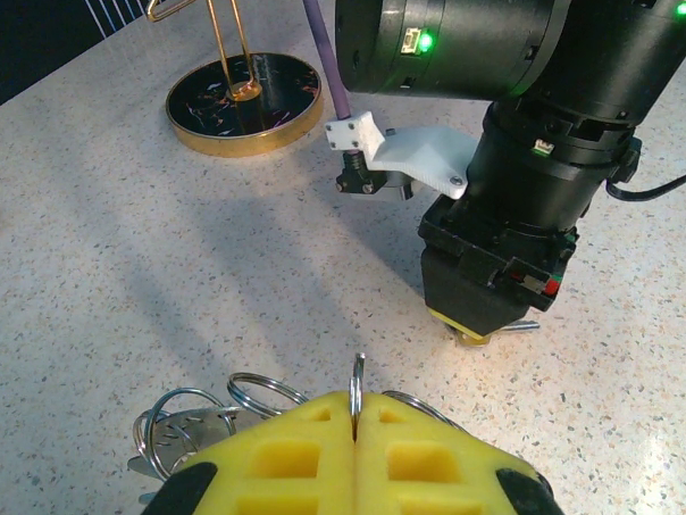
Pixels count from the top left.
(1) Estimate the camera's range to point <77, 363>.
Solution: 0.288 m
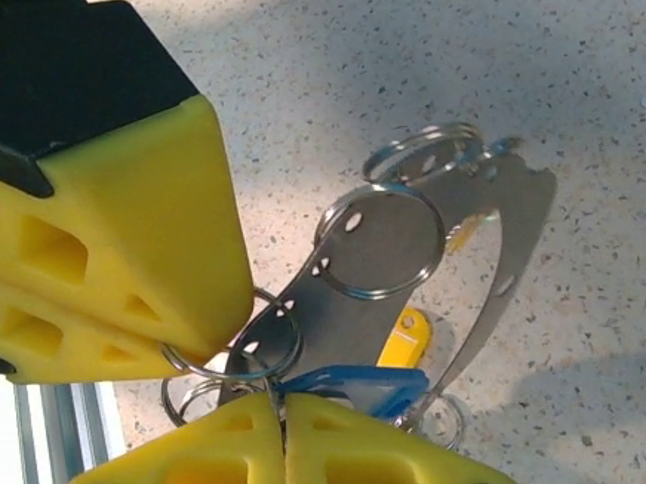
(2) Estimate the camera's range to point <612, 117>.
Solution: 0.247 m
